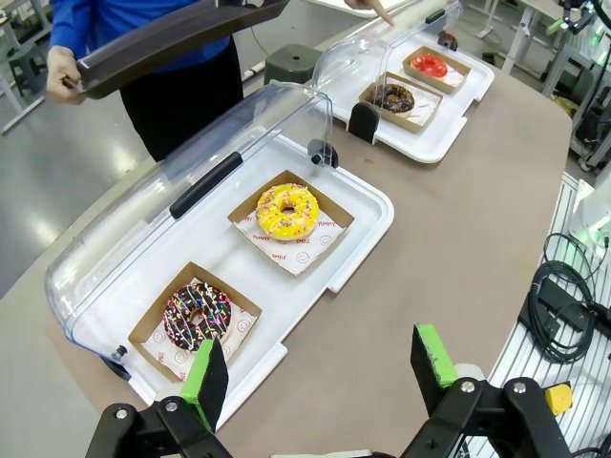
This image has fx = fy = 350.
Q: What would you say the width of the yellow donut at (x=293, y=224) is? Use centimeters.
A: 9.0 cm, roughly.
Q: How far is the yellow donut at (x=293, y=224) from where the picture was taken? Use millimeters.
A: 491 mm from the camera.
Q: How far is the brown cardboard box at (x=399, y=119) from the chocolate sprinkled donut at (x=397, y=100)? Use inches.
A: My estimate is 2.2 in.
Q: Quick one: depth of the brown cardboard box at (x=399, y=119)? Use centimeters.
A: I'd say 62.8 cm.
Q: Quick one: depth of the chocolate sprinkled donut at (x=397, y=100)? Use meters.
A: It's roughly 0.651 m from the lens.
